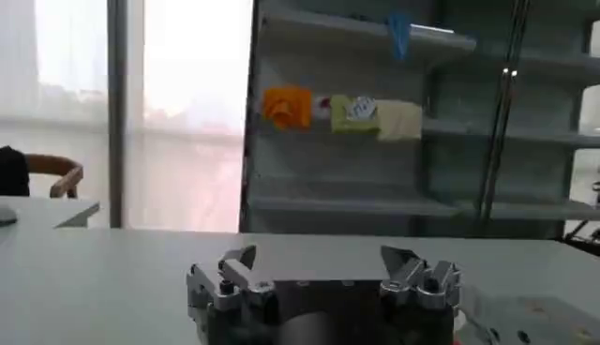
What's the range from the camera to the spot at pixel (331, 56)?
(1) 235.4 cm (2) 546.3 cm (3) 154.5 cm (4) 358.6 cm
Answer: (3)
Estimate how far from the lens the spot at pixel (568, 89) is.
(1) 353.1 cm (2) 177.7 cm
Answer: (2)
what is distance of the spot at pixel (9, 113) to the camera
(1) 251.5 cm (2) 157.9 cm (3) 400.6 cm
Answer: (2)
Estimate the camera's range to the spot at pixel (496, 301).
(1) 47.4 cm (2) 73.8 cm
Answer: (1)
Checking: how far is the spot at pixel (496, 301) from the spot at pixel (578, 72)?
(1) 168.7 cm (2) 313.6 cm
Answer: (1)
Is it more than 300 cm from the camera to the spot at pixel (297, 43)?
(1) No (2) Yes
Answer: (1)
